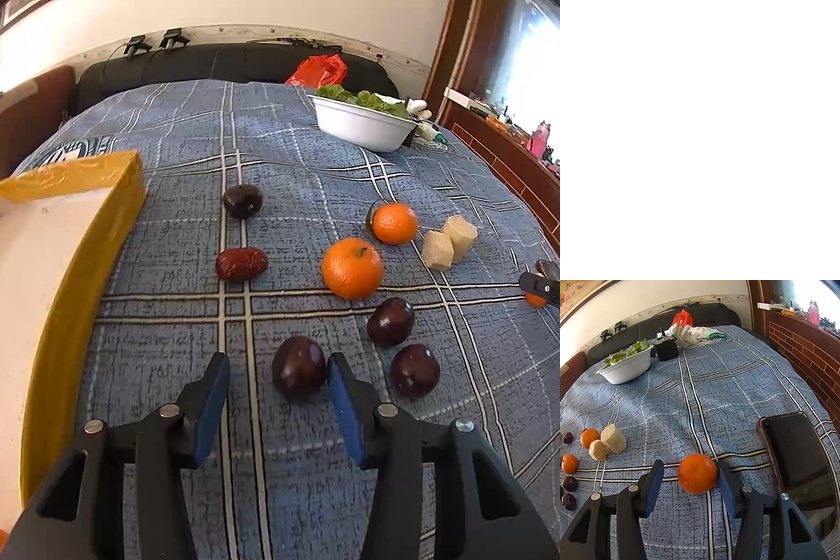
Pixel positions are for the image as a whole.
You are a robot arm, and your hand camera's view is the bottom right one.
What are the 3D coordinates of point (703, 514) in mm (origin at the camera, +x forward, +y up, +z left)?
(94, -81, -4)

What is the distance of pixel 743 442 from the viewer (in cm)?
13.5

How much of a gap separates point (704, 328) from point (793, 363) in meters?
0.677

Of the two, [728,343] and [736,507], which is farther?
[728,343]

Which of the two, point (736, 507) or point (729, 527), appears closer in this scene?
point (736, 507)

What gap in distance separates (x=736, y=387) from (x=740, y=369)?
0.161ft

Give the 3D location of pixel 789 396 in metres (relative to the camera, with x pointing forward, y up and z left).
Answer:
(0.158, 0.037, -0.129)

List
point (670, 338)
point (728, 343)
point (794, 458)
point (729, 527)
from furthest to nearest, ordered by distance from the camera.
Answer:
point (728, 343)
point (670, 338)
point (794, 458)
point (729, 527)

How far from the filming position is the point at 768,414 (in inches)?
5.98

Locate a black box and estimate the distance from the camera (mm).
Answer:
(667, 349), 288 mm

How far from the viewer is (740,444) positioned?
0.134m

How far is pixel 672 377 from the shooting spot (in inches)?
9.19

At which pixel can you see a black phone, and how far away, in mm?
(798, 463), 100 mm

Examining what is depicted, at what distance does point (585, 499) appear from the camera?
0.108m

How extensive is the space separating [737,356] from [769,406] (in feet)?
0.458

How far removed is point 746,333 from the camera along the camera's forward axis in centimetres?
35.0

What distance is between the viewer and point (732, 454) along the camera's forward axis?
11.9 cm

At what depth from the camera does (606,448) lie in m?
0.154

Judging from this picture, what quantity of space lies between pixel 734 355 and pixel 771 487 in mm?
250
